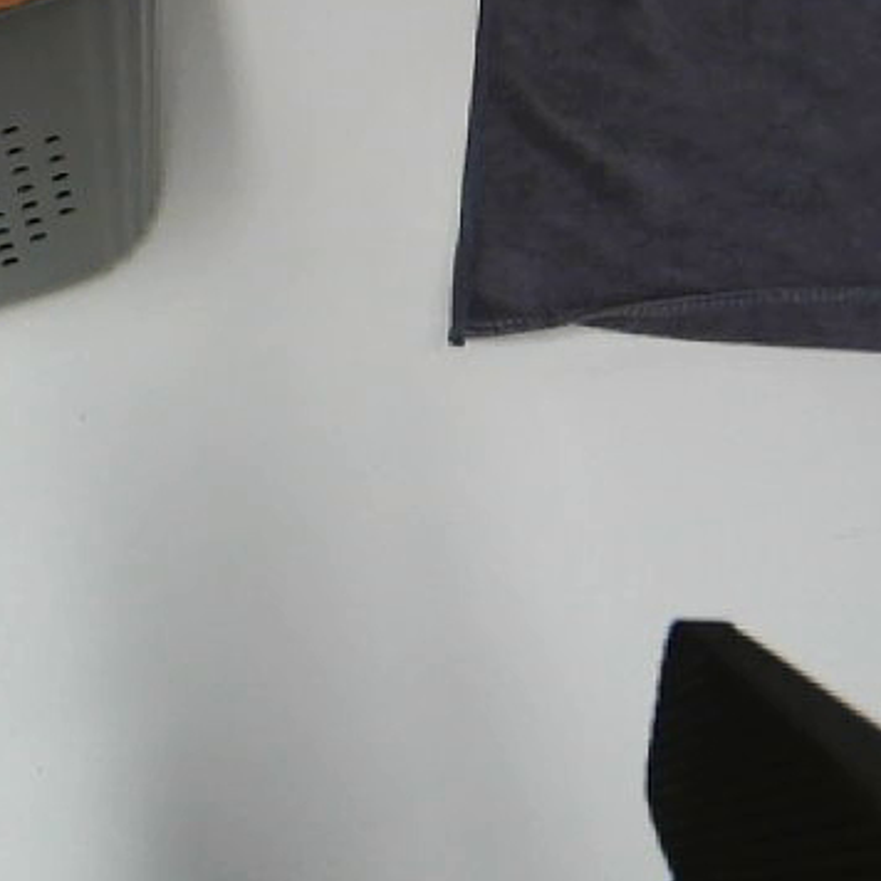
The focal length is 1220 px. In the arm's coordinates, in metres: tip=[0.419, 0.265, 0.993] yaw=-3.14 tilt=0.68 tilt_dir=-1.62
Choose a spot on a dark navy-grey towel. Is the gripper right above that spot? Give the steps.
Dark navy-grey towel: at (778, 80)
Going straight down, the gripper lands at: (222, 765)
Offset right in the image ≈ 0.206 m
Offset up in the image ≈ 0.257 m
Image right, in the arm's axes = (cos(yaw), sin(yaw)) = (cos(-3.14), sin(-3.14)) = (-1.000, -0.002)
Image up, in the arm's axes = (-sin(yaw), cos(yaw)) = (0.002, -1.000)
Move = offset right × image right + offset up × image up = 0.206 × (-1.000, -0.002) + 0.257 × (0.002, -1.000) = (-0.205, -0.257) m
Target = tip + move = (0.419, 0.265) + (-0.205, -0.257) = (0.214, 0.008) m
Distance to move = √((-0.205)² + (-0.257)²) = 0.329 m
Lined up (within 0.02 m)? 0.329 ≥ 0.02, so no
